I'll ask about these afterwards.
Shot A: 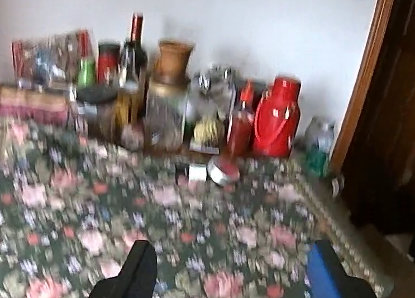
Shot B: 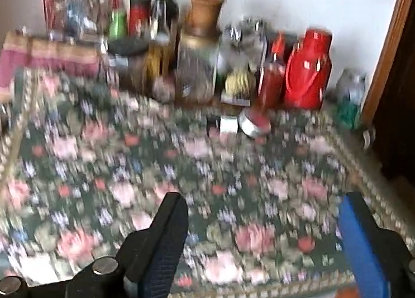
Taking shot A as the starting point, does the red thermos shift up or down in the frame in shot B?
up
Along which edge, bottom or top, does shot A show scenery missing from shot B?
top
